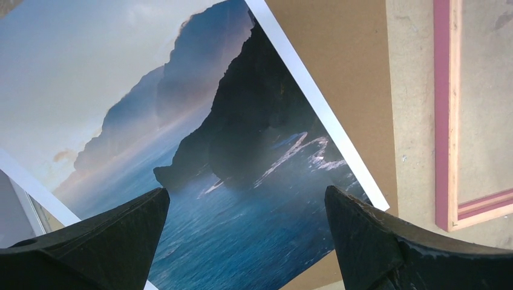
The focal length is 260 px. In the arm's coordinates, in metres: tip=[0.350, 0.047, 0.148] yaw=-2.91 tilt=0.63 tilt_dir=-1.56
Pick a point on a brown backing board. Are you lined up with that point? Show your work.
Brown backing board: at (336, 29)
Going straight down, the gripper lands at: (232, 145)
Error right in the picture ~ 0.106 m
Error up in the picture ~ 0.118 m
Picture right, in the arm's axes = (cos(yaw), sin(yaw)) = (cos(-2.91), sin(-2.91)) = (-0.973, -0.230)
Picture up, in the arm's axes = (-sin(yaw), cos(yaw)) = (0.230, -0.973)
Move = error right * picture right + error up * picture up = 0.106 * (-0.973, -0.230) + 0.118 * (0.230, -0.973) = (-0.076, -0.139) m
New position = tip + move = (0.350, 0.047) + (-0.076, -0.139) = (0.274, -0.092) m
Distance to move = sqrt((-0.076)**2 + (-0.139)**2) = 0.158 m
Lined up (within 0.02 m)? 0.158 >= 0.02, so no
